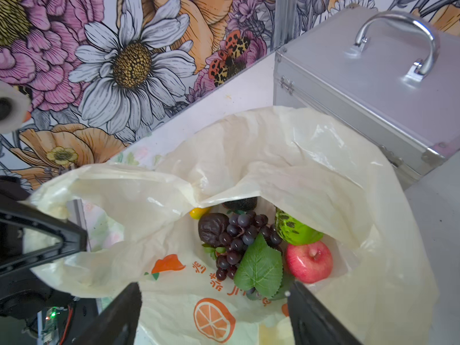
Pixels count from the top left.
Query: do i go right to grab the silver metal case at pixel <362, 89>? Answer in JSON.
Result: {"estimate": true}
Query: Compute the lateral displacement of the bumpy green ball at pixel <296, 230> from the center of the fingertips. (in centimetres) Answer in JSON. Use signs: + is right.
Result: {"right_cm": 10.6}
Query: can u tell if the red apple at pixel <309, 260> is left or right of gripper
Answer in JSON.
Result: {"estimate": "right"}
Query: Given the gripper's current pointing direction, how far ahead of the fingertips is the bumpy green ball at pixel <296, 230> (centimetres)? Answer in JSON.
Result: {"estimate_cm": 12.9}
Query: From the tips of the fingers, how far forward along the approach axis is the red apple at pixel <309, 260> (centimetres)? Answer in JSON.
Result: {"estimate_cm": 12.8}
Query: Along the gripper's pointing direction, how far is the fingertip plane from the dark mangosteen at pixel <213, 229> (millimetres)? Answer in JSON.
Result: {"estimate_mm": 192}
